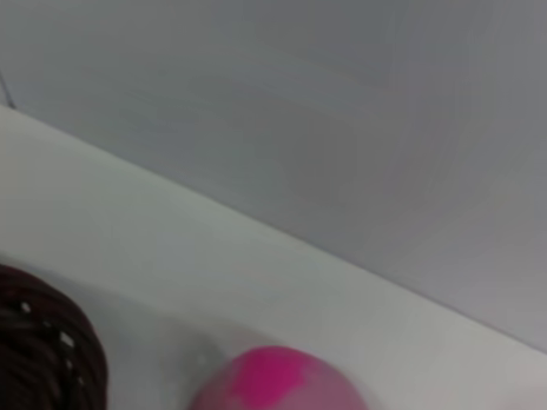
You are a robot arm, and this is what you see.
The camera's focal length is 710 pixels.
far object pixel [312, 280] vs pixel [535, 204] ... pixel [312, 280]
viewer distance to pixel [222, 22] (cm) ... 25
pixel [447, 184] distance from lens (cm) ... 26
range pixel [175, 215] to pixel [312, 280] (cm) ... 8
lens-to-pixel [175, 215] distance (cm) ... 35
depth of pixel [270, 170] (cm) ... 31
